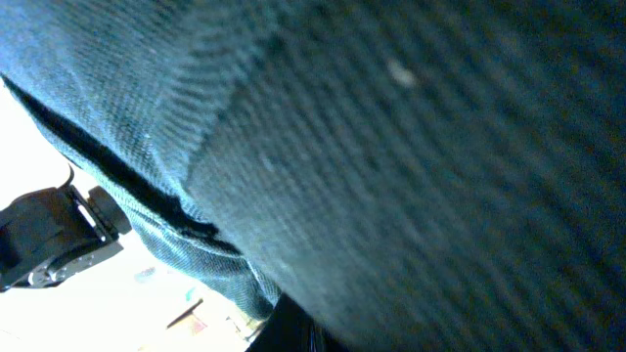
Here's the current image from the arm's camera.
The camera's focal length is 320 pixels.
farther from viewpoint the point at <18, 193> vs the point at <54, 233>: the point at <18, 193>
Distance (the point at <18, 193>, the point at <27, 157>): 11.8 cm
depth gap the point at <27, 157> vs the point at <125, 154>: 75.0 cm
camera depth of the point at <300, 160>: 5.4 cm
the point at <47, 285> or the point at <380, 72> farther away: the point at <47, 285>
range the point at <380, 72> to the point at <300, 160>: 1.9 cm
the point at <54, 233> distance from the point at <47, 285>: 5.2 cm
